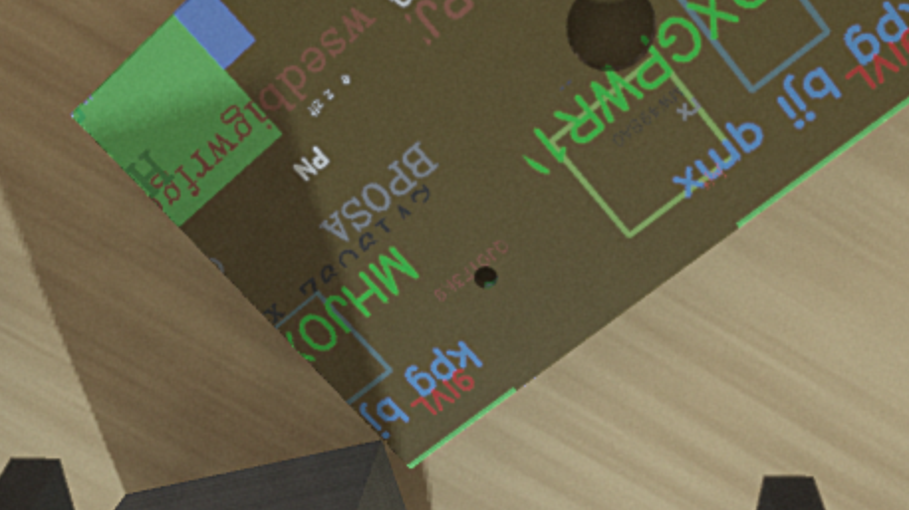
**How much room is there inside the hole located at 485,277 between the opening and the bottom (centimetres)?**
about 0.3 centimeters

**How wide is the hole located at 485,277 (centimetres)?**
about 0.4 centimeters

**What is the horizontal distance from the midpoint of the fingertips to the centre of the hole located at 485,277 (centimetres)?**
about 1.3 centimeters

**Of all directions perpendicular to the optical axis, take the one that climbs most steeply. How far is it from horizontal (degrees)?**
about 20 degrees

